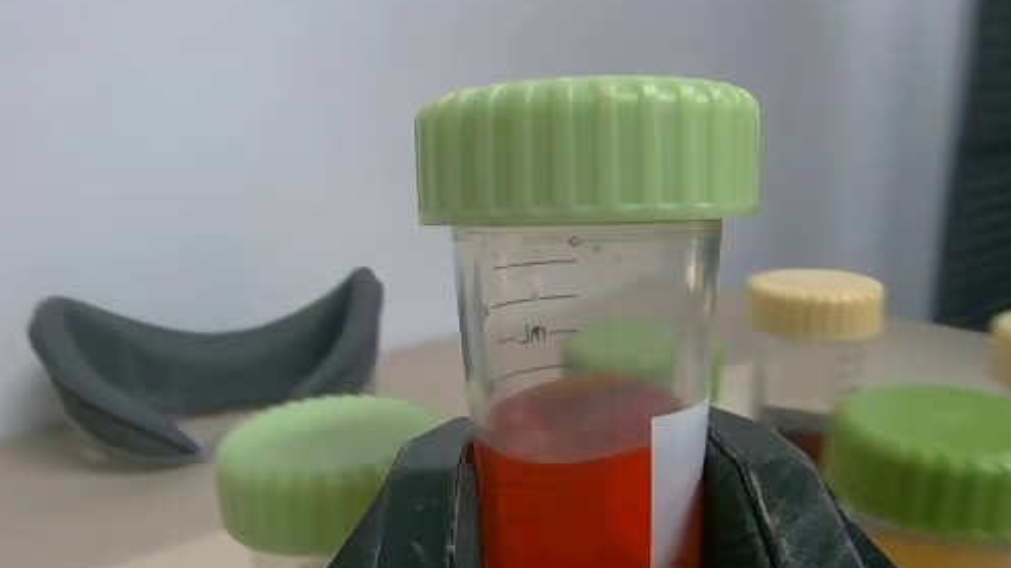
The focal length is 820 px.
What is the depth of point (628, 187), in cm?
6.7
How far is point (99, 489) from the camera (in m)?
0.394
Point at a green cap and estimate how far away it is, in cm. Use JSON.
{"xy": [558, 150], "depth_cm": 6.6}
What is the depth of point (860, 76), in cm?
84.8
